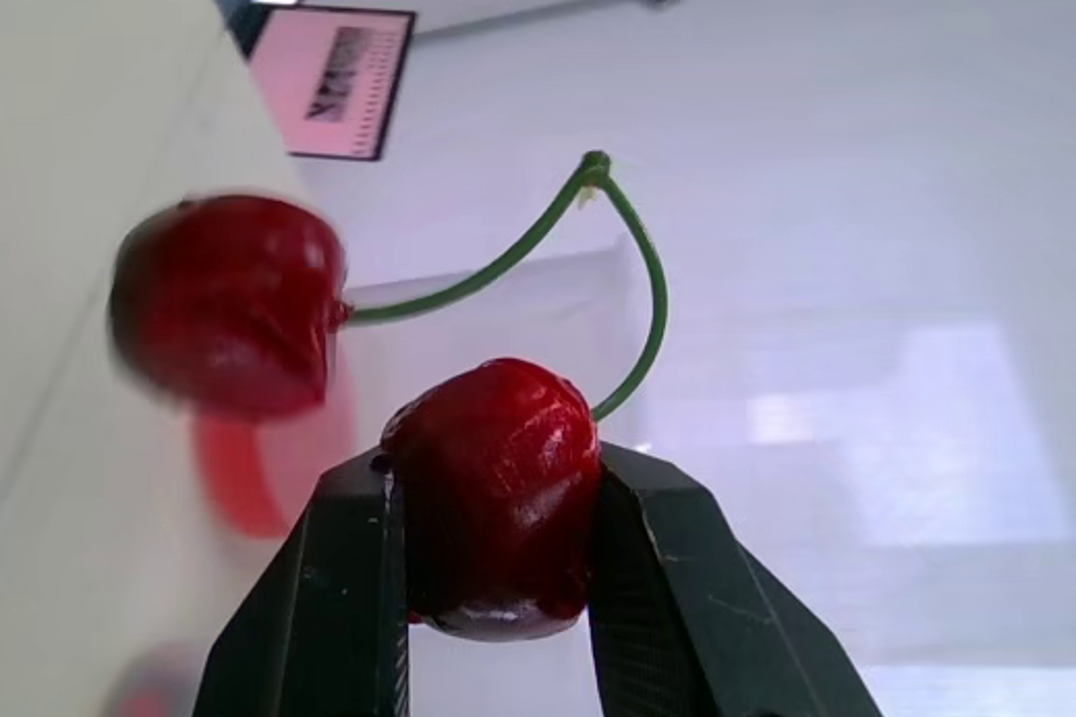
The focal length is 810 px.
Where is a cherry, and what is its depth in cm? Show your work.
Location: (494, 452)
Endpoints: (477, 367), (523, 637)
Span in the image = sqrt((523 - 477)^2 + (637 - 367)^2) = 274 px
Physical span: about 3.1 cm
Distance from the camera = focal length * physical span / span in the image = 810 * 3.1 / 274 = 9.2 cm
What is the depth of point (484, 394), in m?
0.089
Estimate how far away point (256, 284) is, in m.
0.099
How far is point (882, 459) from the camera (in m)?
0.786
